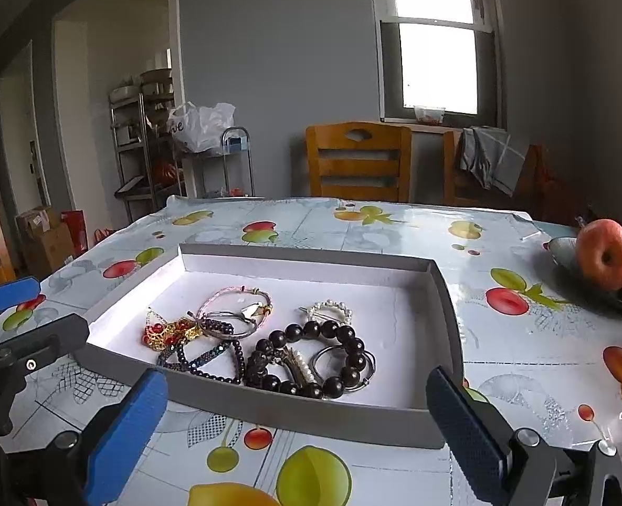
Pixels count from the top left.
[request] The grey tray at (298,414) is how far from the camera?
a. 16.4 cm
b. 23.8 cm
[reply] a.
[request] whats closer to the camera the spot at (292,457) or the spot at (272,186)
a. the spot at (272,186)
b. the spot at (292,457)
[reply] b.
[request] Is the spot at (423,383) farther from the camera than the spot at (104,144), or is it the other way around?
a. the spot at (104,144)
b. the spot at (423,383)
[reply] a.
[request] How far from the spot at (90,397) is the grey tray at (298,414)?
a. 16.8 cm
b. 31.5 cm
c. 9.0 cm
d. 4.8 cm
[reply] a.
[request] What's the as-the-crow-flies distance from the spot at (423,383) to the spot at (101,149)?
a. 1110.3 cm
b. 545.2 cm
c. 267.7 cm
[reply] c.
[request] Please give distance of the spot at (104,144) from the spot at (292,457).
a. 268.8 cm
b. 144.9 cm
[reply] a.
[request] Work out how far the spot at (90,397) is from the camera's viewpoint.
a. 18.9 cm
b. 29.1 cm
[reply] a.
